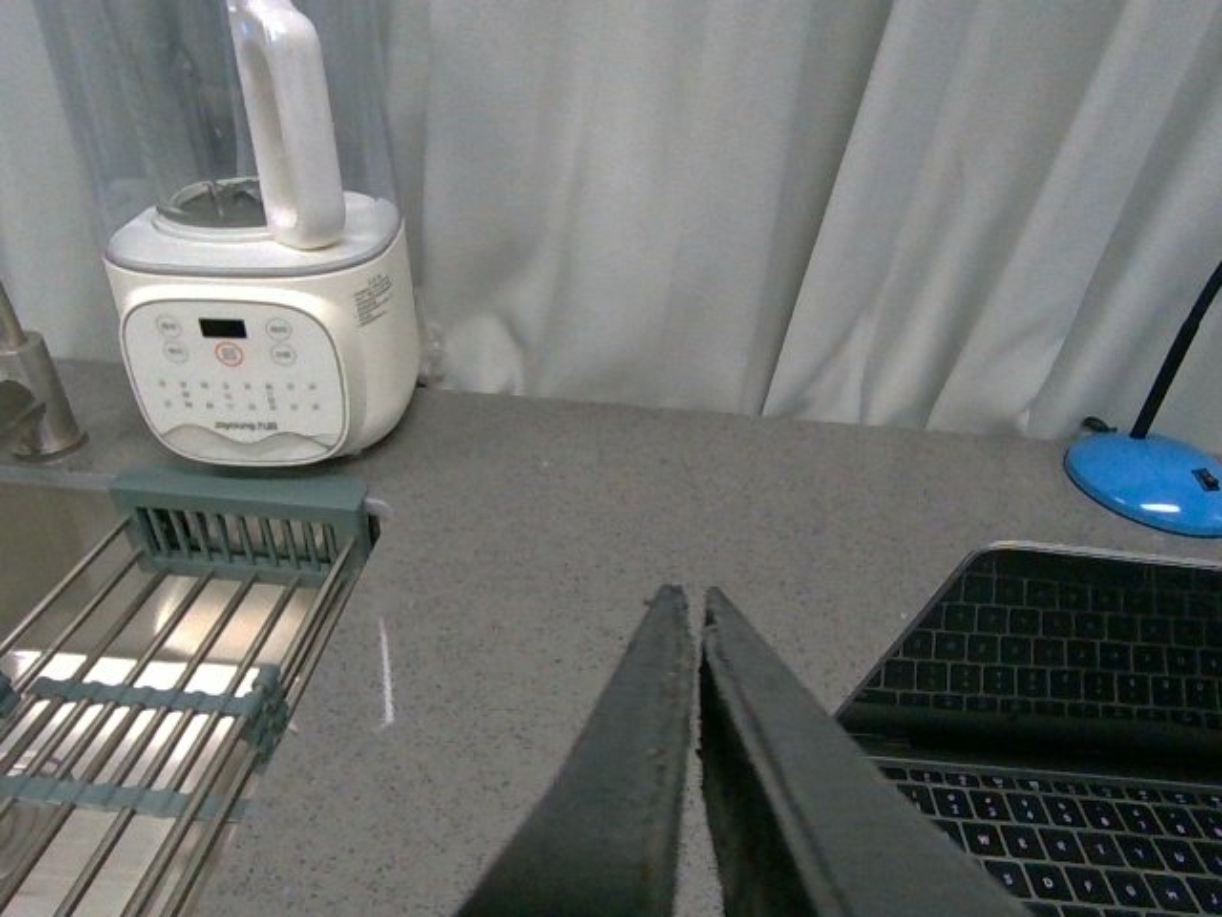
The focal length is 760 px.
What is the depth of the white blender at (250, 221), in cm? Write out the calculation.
True size ~ 20.7 cm
Edge pixels: (105, 243), (392, 200)
Apparent size = sqrt((392 - 105)**2 + (243 - 200)**2) = 290 px
Distance from the camera = focal length * true size / apparent size = 760 * 20.7 / 290 = 54.2 cm
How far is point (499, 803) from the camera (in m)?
0.383
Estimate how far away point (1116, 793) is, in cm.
40.6
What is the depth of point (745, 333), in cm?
68.9
